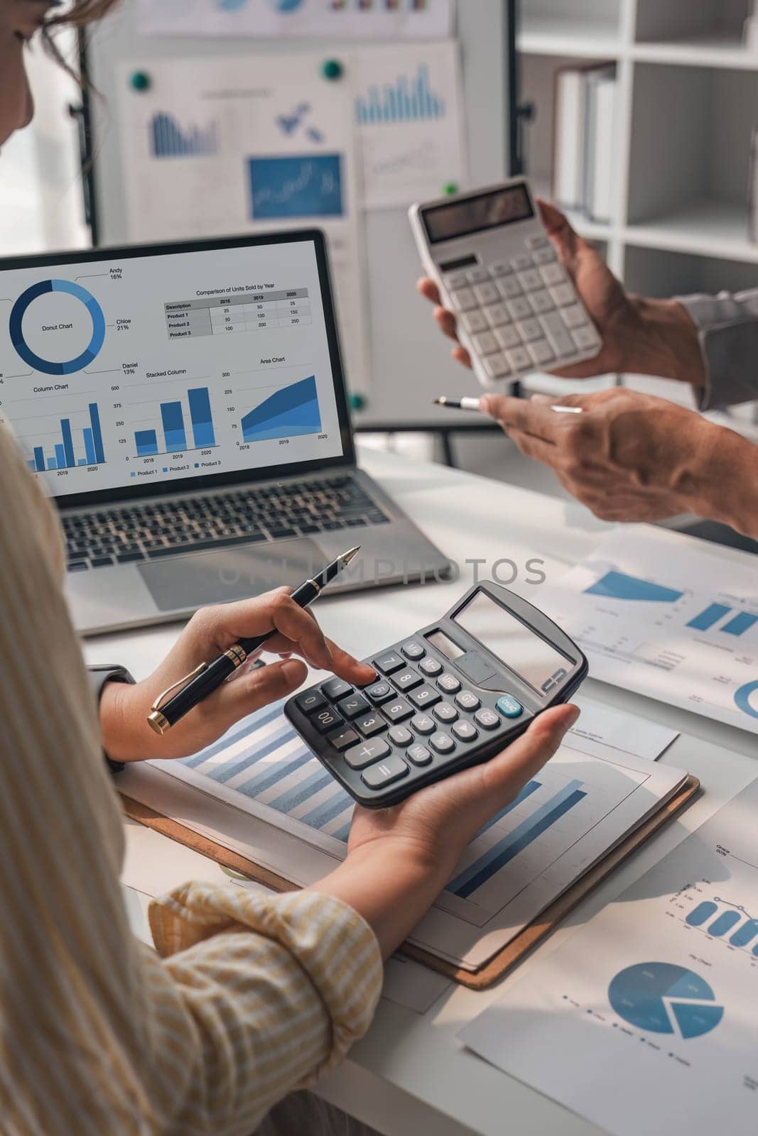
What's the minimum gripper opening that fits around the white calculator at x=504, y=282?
It's about 3.7 inches across.
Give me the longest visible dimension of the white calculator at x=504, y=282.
Probably 6.2 inches.
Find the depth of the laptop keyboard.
It's roughly 51.9 inches from the lens.
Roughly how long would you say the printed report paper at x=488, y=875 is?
11.5 inches or so.
